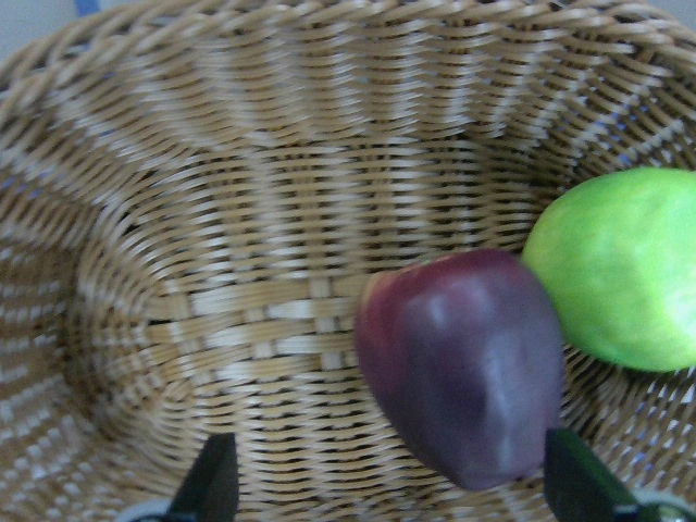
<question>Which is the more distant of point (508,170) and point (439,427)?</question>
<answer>Point (508,170)</answer>
